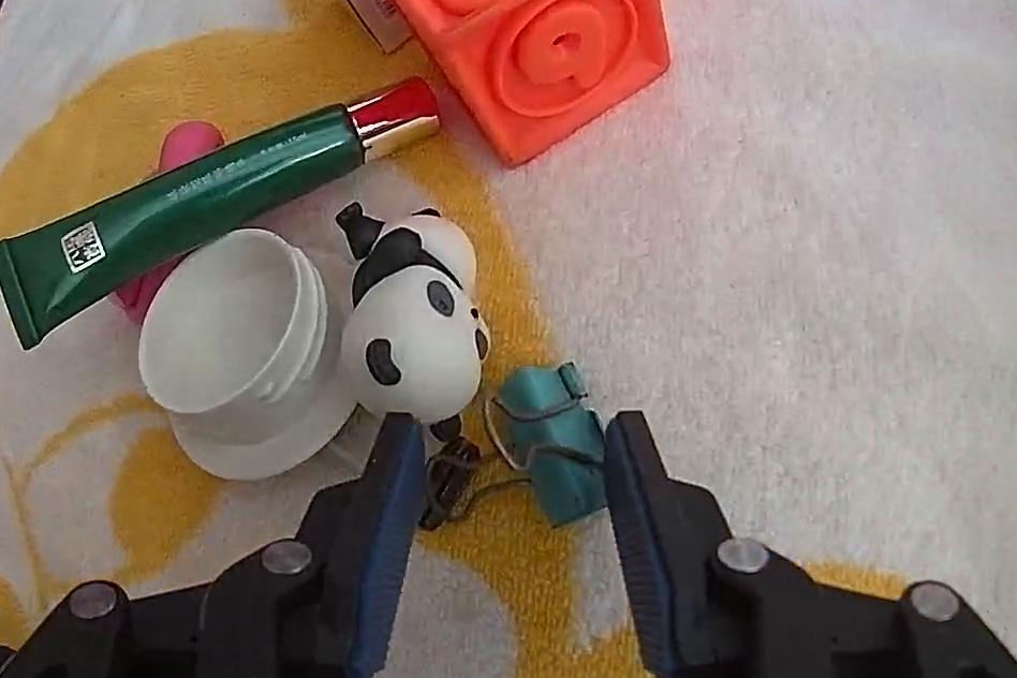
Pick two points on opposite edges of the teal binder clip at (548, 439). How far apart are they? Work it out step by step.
Real size: about 3.3 cm
Opposite edges: (518, 369), (582, 517)
Size in the image = sqrt((582 - 518)^2 + (517 - 369)^2) = 161 px
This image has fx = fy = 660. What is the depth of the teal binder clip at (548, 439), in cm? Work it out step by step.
Depth = focal length * real size / size in the image = 660 * 3.3 / 161 = 13.5 cm
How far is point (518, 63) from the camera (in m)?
0.140
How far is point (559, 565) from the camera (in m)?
0.129
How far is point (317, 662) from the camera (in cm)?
6.3
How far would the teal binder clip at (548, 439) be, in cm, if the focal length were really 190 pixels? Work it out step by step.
Depth = focal length * real size / size in the image = 190 * 3.3 / 161 = 3.9 cm
